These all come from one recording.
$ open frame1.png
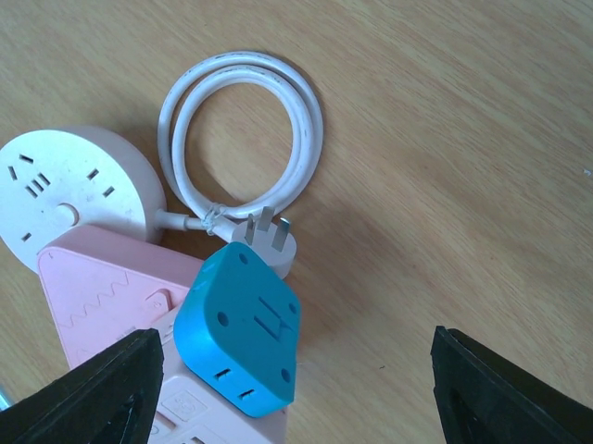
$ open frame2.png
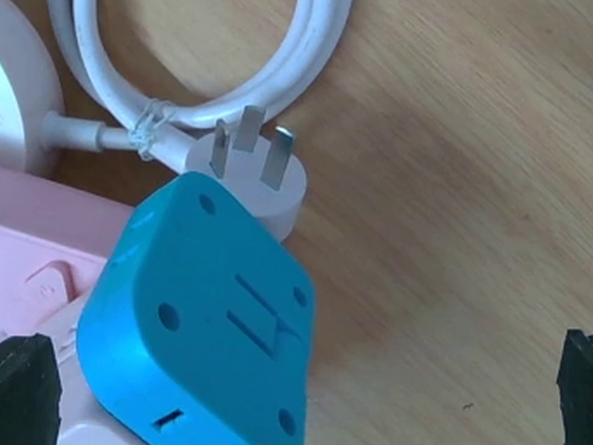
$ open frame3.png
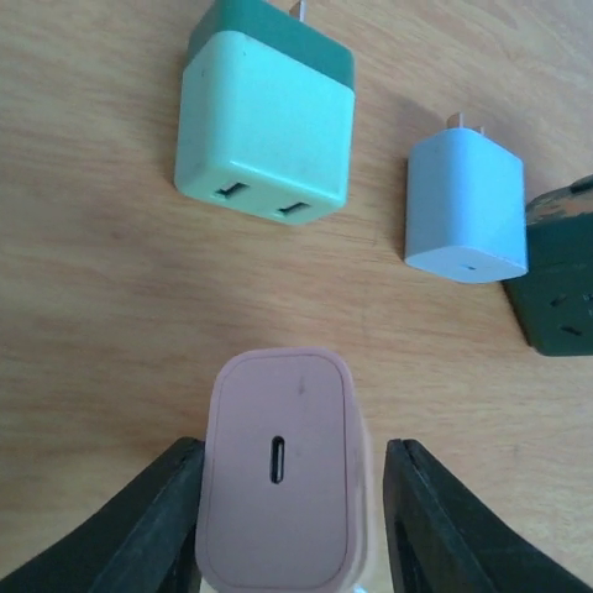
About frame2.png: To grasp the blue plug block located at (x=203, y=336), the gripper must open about 0.056 m.
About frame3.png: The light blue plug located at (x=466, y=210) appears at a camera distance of 0.152 m.
